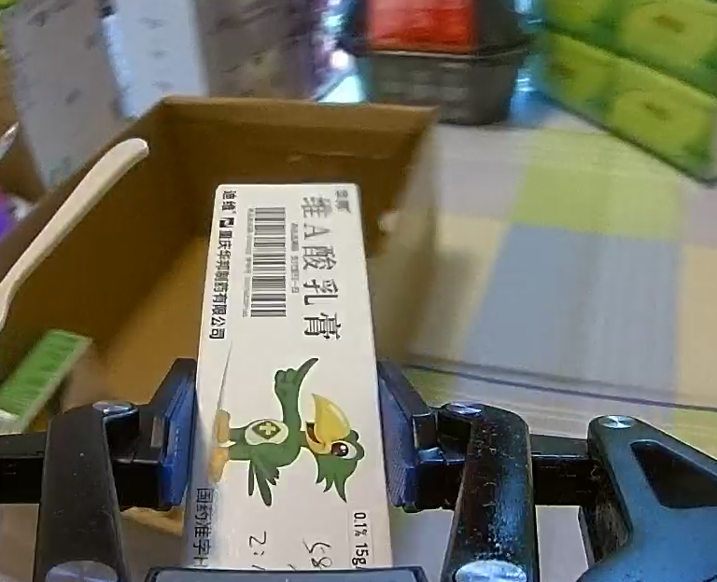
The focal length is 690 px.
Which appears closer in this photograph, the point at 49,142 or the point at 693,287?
the point at 693,287

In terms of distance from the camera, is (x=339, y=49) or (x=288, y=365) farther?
(x=339, y=49)

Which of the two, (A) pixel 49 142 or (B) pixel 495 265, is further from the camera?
(A) pixel 49 142

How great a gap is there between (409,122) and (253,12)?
0.796 feet

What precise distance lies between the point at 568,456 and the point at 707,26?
1.813ft

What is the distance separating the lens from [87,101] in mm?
1359

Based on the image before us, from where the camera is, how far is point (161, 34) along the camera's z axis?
1.951 ft

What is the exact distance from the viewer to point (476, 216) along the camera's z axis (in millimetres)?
579

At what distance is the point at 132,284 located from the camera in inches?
19.54

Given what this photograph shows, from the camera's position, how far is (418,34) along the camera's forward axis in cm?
64.2

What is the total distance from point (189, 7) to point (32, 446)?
543 mm

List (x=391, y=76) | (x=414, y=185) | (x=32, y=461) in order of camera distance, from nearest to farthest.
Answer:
(x=32, y=461)
(x=414, y=185)
(x=391, y=76)

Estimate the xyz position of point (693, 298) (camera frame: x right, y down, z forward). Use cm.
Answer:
(24.9, 1.1, 47.8)

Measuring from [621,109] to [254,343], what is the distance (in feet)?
2.00

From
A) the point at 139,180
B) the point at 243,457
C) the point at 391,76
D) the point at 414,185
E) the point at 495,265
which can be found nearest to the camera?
the point at 243,457

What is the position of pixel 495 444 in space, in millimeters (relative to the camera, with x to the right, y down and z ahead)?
(18, 21, 91)

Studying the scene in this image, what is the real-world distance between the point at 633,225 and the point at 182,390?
509mm

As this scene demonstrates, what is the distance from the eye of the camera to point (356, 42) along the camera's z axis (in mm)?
670

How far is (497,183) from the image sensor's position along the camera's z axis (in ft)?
2.03

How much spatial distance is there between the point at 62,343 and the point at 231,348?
0.984 feet

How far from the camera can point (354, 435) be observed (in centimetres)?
12.3

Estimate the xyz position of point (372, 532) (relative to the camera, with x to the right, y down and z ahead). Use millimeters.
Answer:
(3, 40, 112)

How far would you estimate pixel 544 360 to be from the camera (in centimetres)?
44.8
